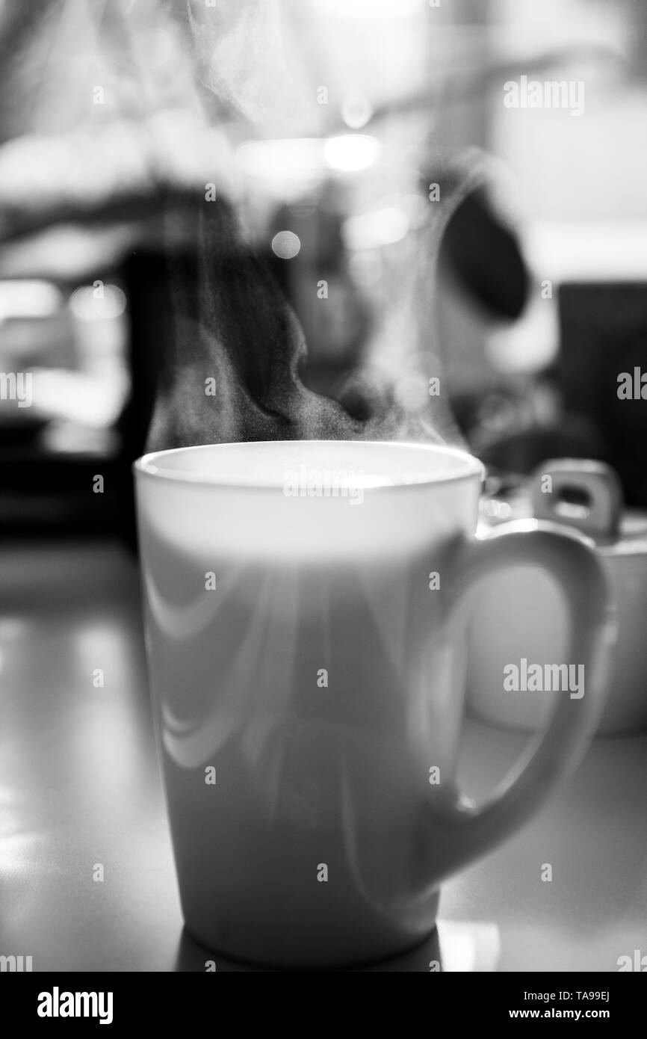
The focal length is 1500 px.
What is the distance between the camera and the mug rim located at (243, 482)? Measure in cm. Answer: 34.3 cm
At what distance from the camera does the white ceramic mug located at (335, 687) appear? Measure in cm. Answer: 34.5 cm
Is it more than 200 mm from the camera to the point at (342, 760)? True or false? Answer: true
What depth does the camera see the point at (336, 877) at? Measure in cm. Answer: 35.3 cm
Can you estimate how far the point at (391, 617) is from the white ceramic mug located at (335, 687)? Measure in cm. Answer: 2.1 cm
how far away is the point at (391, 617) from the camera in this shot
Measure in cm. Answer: 34.7 cm
